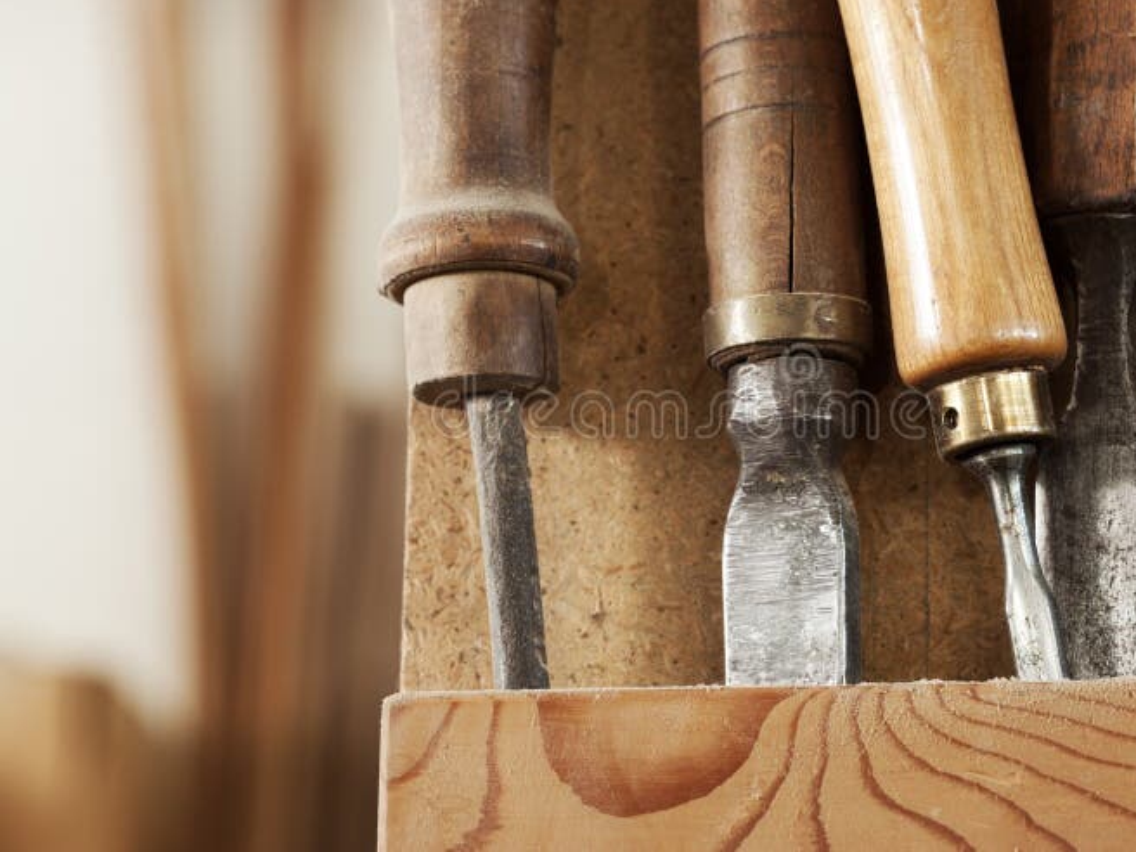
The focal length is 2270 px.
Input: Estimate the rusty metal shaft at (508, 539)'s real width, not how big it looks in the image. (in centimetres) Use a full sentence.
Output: From the image, the width of the rusty metal shaft at (508, 539) is estimated at 0.8 centimeters.
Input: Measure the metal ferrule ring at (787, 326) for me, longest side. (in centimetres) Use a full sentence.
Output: The overall length of the metal ferrule ring at (787, 326) works out to 2.8 centimeters.
